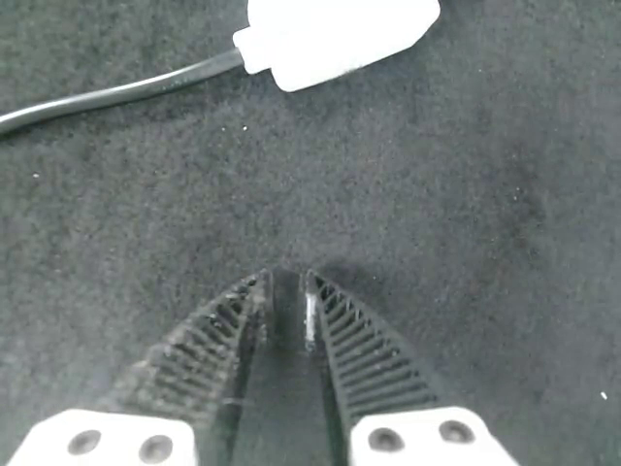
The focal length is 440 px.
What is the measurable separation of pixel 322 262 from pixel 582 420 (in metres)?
0.11

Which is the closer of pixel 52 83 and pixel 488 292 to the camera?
pixel 52 83

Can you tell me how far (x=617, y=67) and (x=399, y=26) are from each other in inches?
3.67

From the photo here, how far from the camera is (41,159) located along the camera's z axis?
0.407ft

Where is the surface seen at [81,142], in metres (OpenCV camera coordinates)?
(-0.064, -0.024, 0.126)

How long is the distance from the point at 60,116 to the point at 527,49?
0.499 feet

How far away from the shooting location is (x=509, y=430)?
0.15 metres

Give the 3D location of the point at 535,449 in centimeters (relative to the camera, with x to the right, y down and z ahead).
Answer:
(7.7, 7.5, 14.8)

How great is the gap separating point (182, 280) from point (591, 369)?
142 millimetres

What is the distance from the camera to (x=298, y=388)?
0.13 m

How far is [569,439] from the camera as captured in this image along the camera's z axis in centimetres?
15.1

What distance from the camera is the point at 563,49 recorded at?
156 mm

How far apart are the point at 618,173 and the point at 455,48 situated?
0.07m

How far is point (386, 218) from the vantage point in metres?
0.14

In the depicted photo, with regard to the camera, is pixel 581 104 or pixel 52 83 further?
pixel 581 104

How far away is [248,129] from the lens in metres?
0.14

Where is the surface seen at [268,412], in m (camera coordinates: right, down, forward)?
(-0.011, 0.056, 0.132)

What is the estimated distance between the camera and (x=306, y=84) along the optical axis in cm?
13.6

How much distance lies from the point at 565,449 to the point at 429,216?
0.09m

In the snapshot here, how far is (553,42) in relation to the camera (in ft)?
0.51
